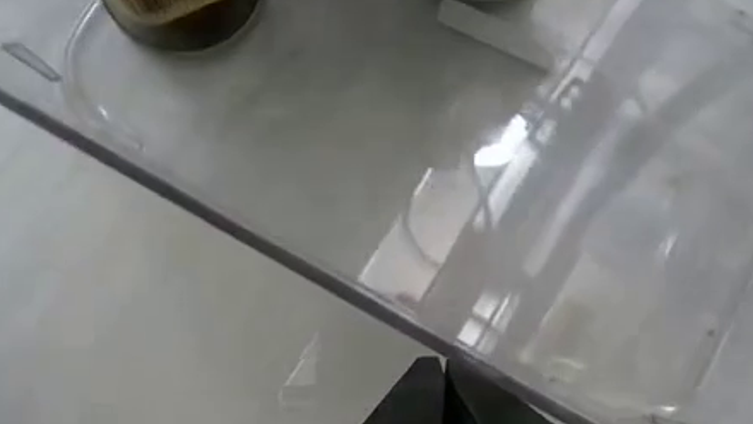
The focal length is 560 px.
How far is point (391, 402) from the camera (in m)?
0.081
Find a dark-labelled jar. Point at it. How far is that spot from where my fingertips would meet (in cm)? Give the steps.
Where the fingertips would meet: pixel (447, 385), depth: about 11.0 cm
Dark-labelled jar: pixel (180, 12), depth: about 18.0 cm
Ahead = object depth - fingertip depth = 18.0 - 11.0 = 7.0 cm
Right of the fingertips: about -8.1 cm
Down from the fingertips: about -10.9 cm
Total distance = sqrt(ahead^2 + right^2 + down^2) = sqrt(7.0^2 + (-8.1)^2 + (-10.9)^2) = 15.3 cm
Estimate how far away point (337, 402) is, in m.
0.183
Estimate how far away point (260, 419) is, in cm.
18.1
